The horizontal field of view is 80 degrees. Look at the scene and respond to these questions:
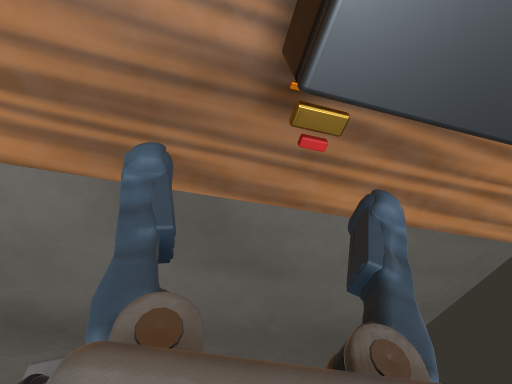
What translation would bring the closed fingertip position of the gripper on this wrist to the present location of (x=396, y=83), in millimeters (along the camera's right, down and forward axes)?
(108, -86, 123)

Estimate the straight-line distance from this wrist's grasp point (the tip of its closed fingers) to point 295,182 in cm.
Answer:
32.1

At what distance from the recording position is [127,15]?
0.29 metres

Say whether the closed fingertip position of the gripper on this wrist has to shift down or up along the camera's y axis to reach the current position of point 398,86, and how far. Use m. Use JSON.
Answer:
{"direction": "up", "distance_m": 0.084}

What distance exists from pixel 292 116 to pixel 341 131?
0.05m

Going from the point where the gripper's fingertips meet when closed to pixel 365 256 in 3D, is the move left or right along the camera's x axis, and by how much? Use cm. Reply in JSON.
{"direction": "right", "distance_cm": 3.0}

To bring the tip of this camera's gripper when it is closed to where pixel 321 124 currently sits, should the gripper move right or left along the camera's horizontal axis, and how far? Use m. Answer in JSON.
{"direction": "right", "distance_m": 0.053}

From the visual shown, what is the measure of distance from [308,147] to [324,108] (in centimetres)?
3.5

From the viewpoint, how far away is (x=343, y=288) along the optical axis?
2.21 m

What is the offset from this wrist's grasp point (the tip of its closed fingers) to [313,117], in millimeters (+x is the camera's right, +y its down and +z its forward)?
(45, -62, 139)

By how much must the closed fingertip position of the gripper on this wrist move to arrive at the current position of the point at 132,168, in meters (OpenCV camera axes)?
(-0.044, -0.006, -0.025)

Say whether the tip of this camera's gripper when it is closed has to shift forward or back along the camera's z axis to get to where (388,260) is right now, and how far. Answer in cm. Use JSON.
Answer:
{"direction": "back", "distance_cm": 2.9}

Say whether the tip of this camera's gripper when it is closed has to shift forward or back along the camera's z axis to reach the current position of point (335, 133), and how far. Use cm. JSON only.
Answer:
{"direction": "forward", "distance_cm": 15.1}

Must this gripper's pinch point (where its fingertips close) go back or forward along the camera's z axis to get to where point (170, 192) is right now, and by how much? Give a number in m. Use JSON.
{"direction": "back", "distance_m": 0.027}

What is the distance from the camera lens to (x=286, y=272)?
203.1cm

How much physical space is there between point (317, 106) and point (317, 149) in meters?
0.04

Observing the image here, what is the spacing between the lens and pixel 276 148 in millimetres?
400

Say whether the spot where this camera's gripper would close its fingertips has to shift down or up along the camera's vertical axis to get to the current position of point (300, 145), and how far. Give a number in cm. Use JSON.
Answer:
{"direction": "up", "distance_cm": 4.0}

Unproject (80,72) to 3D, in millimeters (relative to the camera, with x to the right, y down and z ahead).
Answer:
(-183, -125, 321)

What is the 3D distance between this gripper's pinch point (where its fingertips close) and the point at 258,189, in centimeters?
32.0
